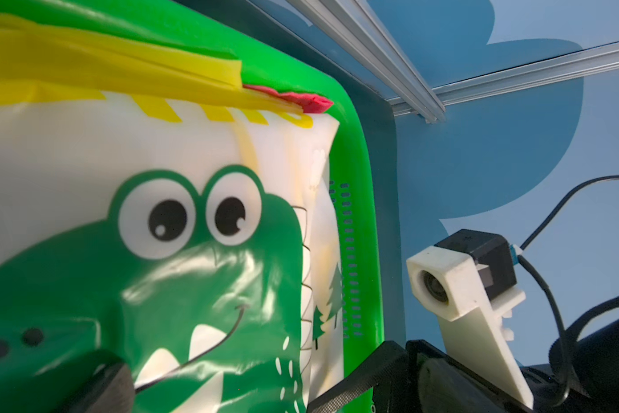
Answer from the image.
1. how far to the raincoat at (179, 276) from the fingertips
1.6 inches
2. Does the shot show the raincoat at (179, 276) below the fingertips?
no
